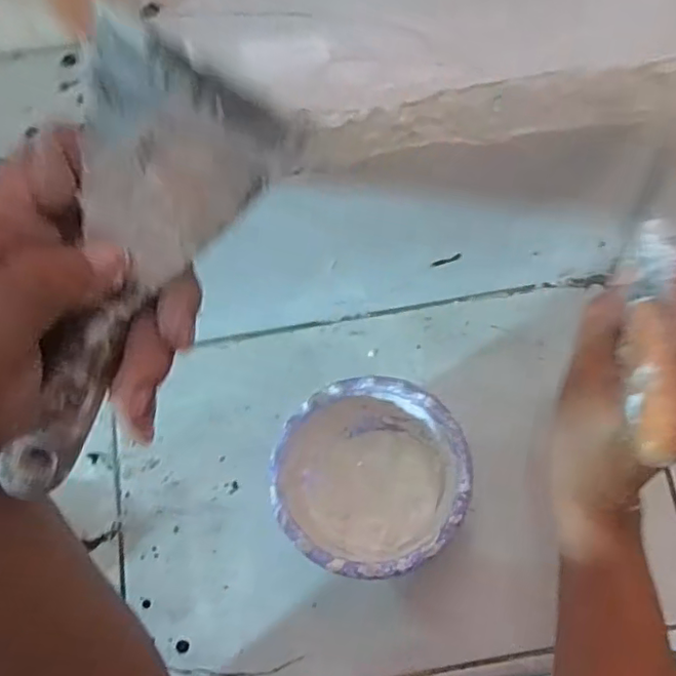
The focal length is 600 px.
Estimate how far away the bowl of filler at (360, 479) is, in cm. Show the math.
Endpoints: (371, 376), (371, 580)
True size ≈ 14.1 cm
Apparent size = 580 − 376 = 204 px
Distance = focal length × true size / apparent size = 600 × 14.1 / 204 = 41.5 cm
